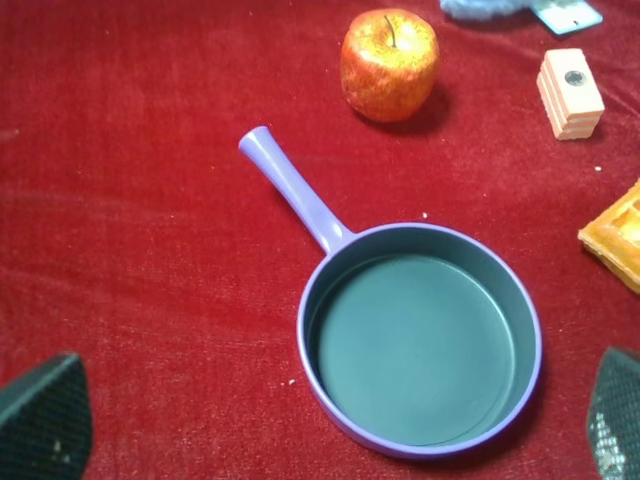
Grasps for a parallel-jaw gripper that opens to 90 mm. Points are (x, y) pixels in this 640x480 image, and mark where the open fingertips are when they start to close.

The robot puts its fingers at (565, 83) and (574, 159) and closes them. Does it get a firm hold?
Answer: No

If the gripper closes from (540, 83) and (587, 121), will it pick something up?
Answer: No

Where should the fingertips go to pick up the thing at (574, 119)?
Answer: [[515, 103], [612, 108]]

